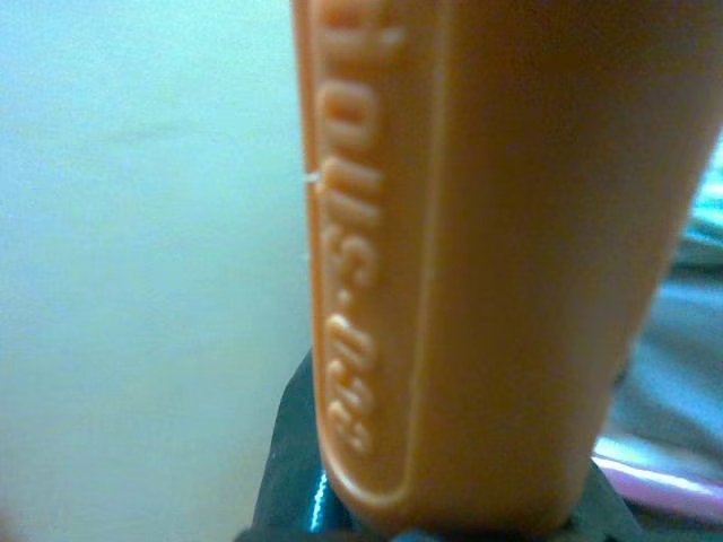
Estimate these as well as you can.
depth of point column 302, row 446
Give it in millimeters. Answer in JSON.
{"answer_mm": 73}

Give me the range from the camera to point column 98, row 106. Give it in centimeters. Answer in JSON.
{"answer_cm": 38.7}

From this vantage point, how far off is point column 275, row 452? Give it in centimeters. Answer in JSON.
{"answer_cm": 7.3}

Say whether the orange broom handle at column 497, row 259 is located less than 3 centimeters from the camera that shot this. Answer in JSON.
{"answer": false}

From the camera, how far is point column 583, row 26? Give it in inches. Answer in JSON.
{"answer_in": 1.6}

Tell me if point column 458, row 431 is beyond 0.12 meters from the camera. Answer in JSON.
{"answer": false}

